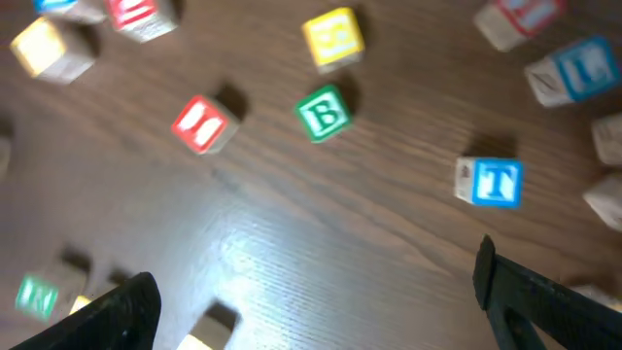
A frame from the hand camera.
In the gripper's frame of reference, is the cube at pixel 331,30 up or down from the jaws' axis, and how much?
The TCP, moving up or down in the gripper's own frame to center on the cube at pixel 331,30, needs to go 7.1 cm up.

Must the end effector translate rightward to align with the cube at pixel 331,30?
Yes.

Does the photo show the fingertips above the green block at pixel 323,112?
No.

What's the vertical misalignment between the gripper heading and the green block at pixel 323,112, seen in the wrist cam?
Go 2.2 cm up.

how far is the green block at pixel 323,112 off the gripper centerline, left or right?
Roughly 0.9 cm to the right for the green block at pixel 323,112.

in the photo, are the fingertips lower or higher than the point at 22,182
In the photo, the fingertips appear lower than the point at 22,182.

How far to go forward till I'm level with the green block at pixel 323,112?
13.4 cm or so.

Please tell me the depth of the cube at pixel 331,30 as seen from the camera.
That's 20.2 cm.

